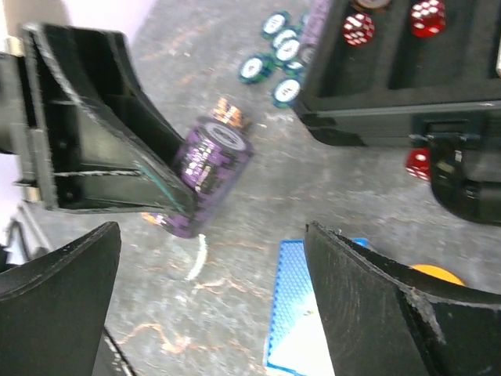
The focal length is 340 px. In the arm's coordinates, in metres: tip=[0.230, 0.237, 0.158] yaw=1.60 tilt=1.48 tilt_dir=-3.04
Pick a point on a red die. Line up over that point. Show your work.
Red die: pixel (432, 27)
Spot straight below the gripper: (338, 296)
Gap right in the picture: about 0.120 m
Gap up in the picture: about 0.156 m
Picture right, in the arm's axes = (cos(yaw), sin(yaw)) = (cos(1.60), sin(1.60)) = (-0.029, 1.000)
Picture up, in the arm's axes = (-sin(yaw), cos(yaw)) = (-1.000, -0.029)
Move = gap right * picture right + gap up * picture up = 0.120 * (-0.029, 1.000) + 0.156 * (-1.000, -0.029) = (-0.159, 0.115) m
New position = tip + move = (0.230, 0.237) + (-0.159, 0.115) = (0.071, 0.352) m
Length of the move = sqrt((-0.159)^2 + 0.115^2) = 0.196 m
Lined up to begin with (within 0.02 m)? 0.196 >= 0.02, so no
